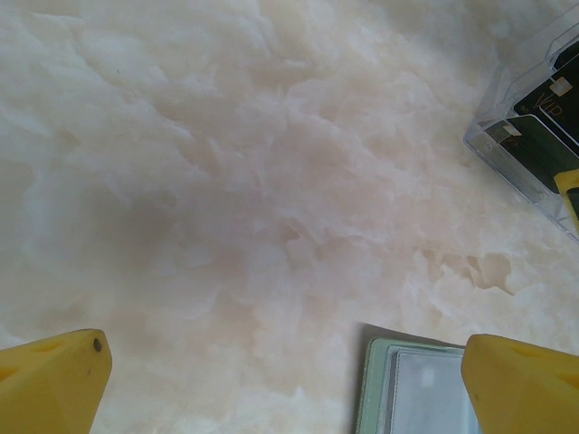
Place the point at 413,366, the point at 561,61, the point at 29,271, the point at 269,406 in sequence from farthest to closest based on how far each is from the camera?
the point at 561,61, the point at 413,366, the point at 269,406, the point at 29,271

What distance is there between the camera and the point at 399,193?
0.756 ft

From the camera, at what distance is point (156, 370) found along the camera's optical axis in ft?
0.549

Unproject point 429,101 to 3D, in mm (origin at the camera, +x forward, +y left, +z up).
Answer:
(253, -104, 85)

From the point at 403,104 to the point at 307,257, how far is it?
130mm

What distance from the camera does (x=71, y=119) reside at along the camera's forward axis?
17.5cm

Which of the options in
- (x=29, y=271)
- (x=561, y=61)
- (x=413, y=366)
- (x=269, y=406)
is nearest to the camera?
(x=29, y=271)

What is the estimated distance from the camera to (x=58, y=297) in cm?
16.0

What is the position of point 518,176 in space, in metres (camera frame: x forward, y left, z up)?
(0.269, -0.179, 0.033)

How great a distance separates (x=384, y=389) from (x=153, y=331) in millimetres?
125

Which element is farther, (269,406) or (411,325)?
(411,325)

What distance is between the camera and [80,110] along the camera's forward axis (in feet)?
0.582

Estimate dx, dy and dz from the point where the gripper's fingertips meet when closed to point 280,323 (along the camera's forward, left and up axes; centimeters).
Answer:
(9.7, 0.2, -2.1)

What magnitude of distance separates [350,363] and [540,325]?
0.502 feet

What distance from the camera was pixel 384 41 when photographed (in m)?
0.250

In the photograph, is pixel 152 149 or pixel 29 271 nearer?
pixel 29 271

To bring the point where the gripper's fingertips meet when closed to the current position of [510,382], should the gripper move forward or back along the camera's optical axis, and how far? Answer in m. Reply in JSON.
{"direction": "back", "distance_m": 0.018}

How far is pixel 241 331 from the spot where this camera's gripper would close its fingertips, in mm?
95

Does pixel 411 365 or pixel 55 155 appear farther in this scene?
pixel 411 365

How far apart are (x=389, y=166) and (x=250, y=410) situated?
165 mm

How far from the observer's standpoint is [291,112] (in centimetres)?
21.6

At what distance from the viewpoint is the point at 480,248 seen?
0.802 feet

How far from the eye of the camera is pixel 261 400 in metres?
0.180

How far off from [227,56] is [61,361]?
18.5cm

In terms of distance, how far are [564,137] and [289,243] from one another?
0.665 feet

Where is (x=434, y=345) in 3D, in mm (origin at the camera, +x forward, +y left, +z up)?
(213, -91, -76)

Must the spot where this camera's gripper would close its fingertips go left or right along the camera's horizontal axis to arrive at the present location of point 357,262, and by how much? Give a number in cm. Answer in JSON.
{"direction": "right", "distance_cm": 4.3}
